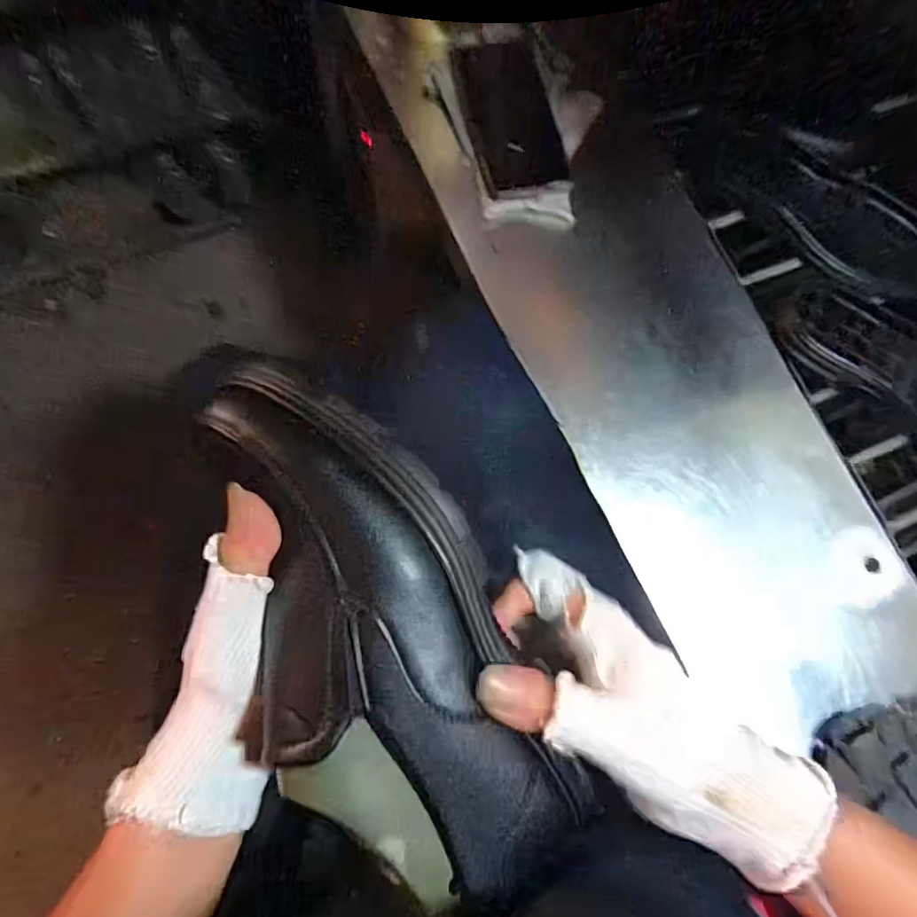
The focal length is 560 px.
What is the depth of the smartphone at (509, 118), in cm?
51.9
